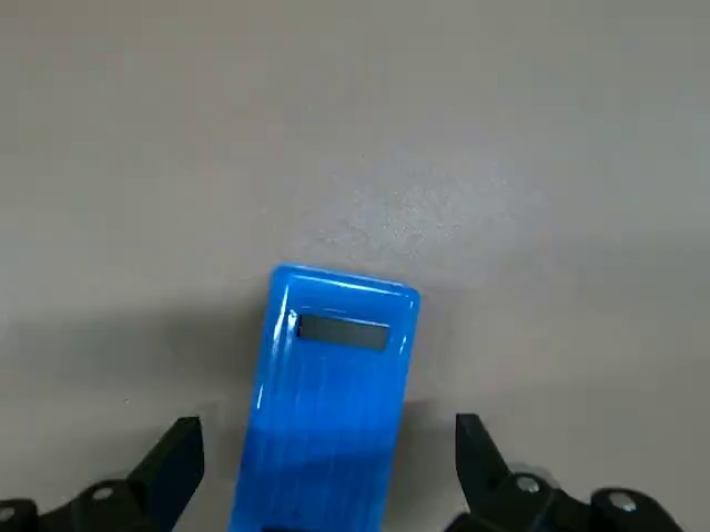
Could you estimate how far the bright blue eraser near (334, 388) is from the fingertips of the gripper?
2.3 centimetres
